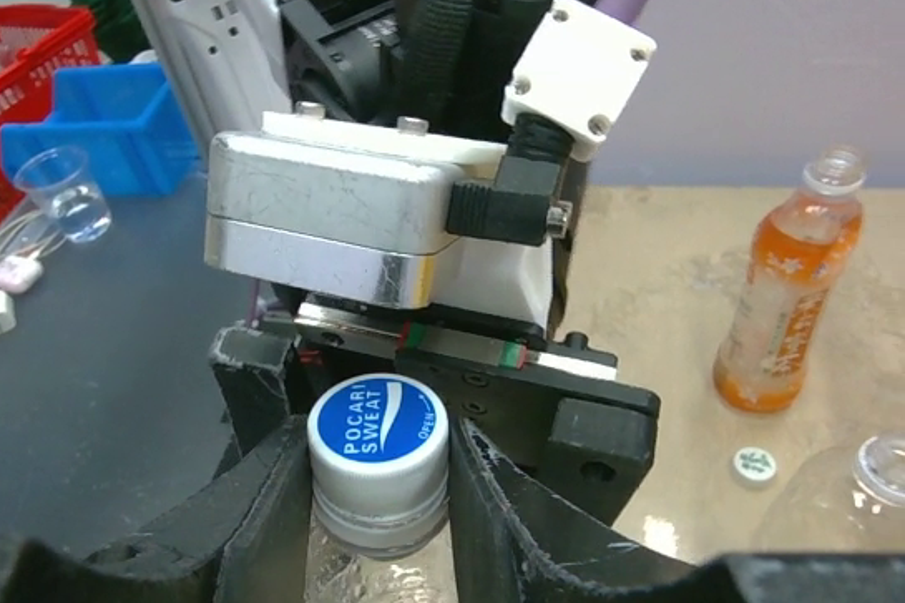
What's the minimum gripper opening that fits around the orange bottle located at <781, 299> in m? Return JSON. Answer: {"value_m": 0.052}
